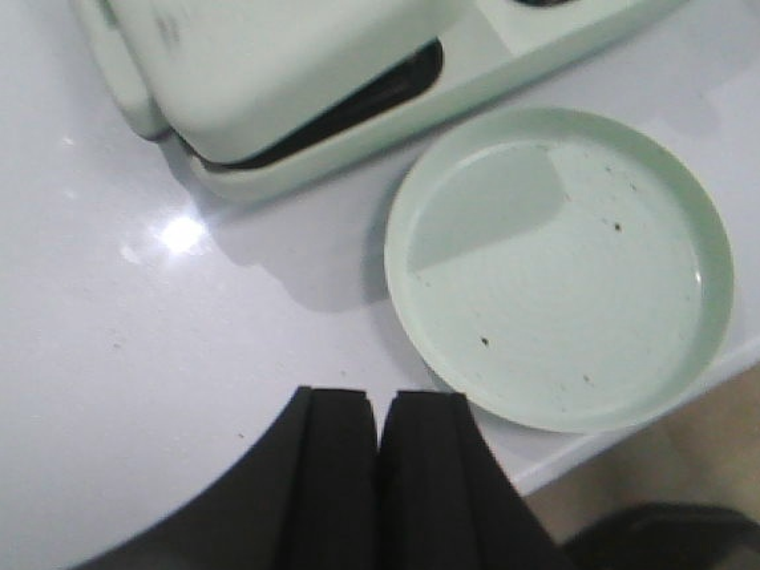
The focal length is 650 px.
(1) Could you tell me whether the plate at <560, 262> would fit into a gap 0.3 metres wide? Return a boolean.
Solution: True
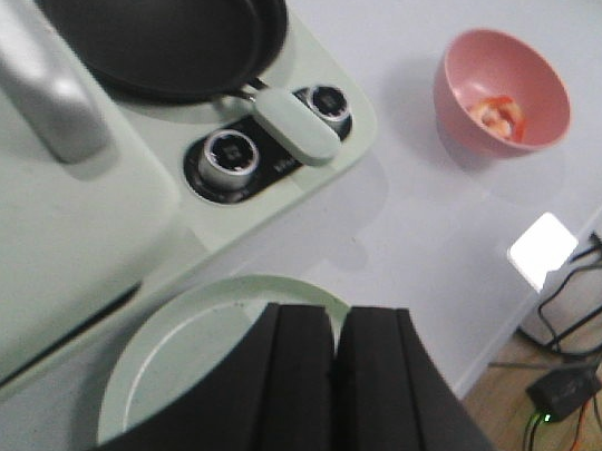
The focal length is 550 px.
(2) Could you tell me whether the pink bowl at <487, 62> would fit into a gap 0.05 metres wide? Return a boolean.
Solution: False
